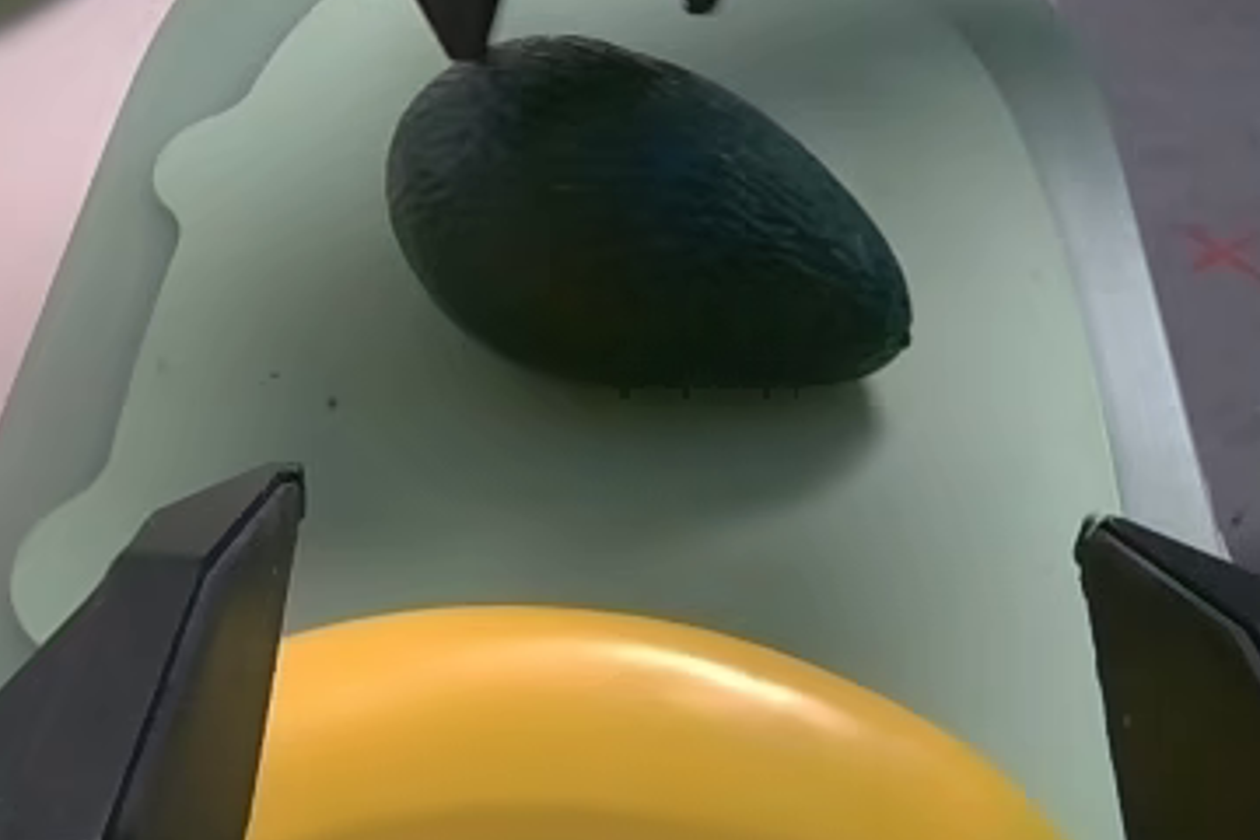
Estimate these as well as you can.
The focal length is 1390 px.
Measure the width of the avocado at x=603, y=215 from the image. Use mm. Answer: 55 mm.
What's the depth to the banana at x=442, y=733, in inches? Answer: 6.8 in.
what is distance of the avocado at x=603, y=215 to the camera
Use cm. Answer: 22.0 cm.
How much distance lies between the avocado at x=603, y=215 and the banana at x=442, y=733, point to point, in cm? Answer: 9.0 cm.
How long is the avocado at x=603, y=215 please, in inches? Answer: 3.1 in.
